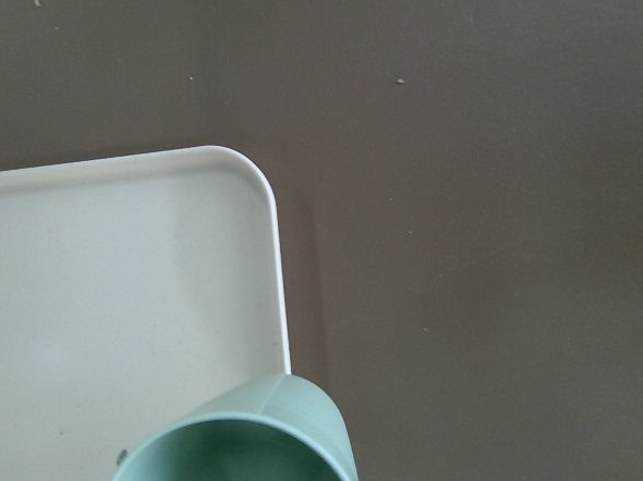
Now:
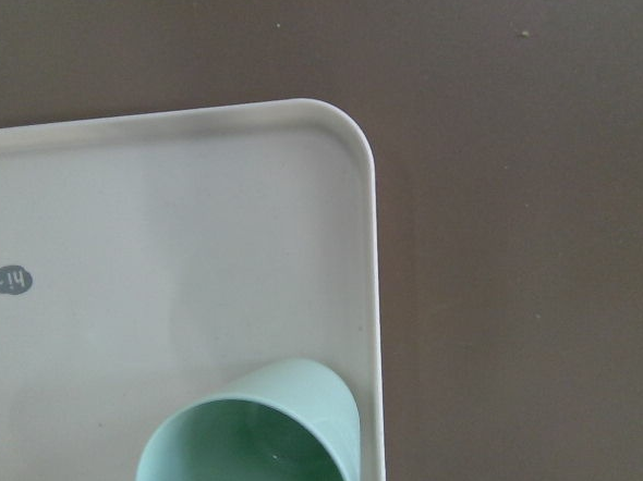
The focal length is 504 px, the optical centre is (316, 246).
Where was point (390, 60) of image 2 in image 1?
[287, 107]
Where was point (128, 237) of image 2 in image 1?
[74, 268]
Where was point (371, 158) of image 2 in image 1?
[271, 196]
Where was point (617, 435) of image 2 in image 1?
[494, 432]
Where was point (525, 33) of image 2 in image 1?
[400, 80]
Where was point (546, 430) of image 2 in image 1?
[434, 429]
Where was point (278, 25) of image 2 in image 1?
[190, 78]
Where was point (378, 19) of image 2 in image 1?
[275, 70]
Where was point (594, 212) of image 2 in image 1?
[466, 238]
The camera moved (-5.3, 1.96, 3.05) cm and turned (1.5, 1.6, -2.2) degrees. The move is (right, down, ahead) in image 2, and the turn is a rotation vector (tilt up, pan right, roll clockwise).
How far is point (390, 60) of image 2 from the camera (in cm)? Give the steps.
In image 1: (287, 107)
Lens distortion: small
Without the rotation = (287, 107) rotated by (-1.5, -1.6, 2.2) degrees = (278, 120)
Disparity in x = 278 − 390 = -112 px
Pixels from centre = 278 − 316 = -38 px
Depth = (focal length × move right − pixels from centre × move ahead) ÷ disparity = (504 × (-5.3) − (-38) × 3.05) ÷ (-112) = (-2671.2 − (-115.9)) ÷ (-112) = -2555.3 ÷ (-112) = 22.8 cm
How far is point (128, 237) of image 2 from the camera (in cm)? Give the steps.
In image 1: (74, 268)
Lens distortion: small
Without the rotation = (74, 268) rotated by (-1.5, -1.6, 2.2) degrees = (55, 272)
Disparity in x = 55 − 128 = -73 px
Pixels from centre = 55 − 316 = -261 px
Depth = (focal length × move right − pixels from centre × move ahead) ÷ disparity = (504 × (-5.3) − (-261) × 3.05) ÷ (-73) = (-2671.2 − (-796.05)) ÷ (-73) = -1875.15 ÷ (-73) = 25.7 cm
